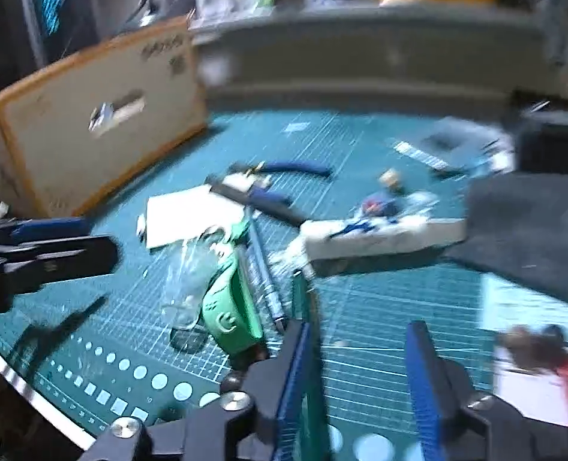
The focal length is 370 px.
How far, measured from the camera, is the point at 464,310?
18.7 cm

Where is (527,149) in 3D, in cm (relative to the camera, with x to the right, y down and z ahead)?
(19.6, -7.0, 25.1)

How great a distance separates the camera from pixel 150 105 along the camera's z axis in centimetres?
41.0

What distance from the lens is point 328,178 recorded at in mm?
329

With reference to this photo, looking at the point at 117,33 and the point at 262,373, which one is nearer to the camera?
the point at 262,373

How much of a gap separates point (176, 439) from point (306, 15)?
0.443m

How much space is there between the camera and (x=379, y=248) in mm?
227

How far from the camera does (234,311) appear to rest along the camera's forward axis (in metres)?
0.179

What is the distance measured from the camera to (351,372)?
0.173 metres

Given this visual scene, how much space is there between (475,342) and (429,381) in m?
0.110

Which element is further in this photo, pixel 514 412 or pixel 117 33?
pixel 117 33

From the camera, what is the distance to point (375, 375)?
169 millimetres

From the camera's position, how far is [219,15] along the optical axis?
457 millimetres

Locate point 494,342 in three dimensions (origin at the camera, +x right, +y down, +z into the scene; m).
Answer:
(0.108, 0.060, 0.165)

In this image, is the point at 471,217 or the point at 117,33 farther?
the point at 117,33

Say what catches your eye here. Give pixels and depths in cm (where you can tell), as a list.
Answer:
- dark grey cloth (550, 230): 18.6 cm
- lanyard (230, 303): 18.1 cm
- tube (382, 233): 22.2 cm
- dark green ruler (313, 392)

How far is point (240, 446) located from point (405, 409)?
109mm

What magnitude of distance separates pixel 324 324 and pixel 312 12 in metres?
0.363
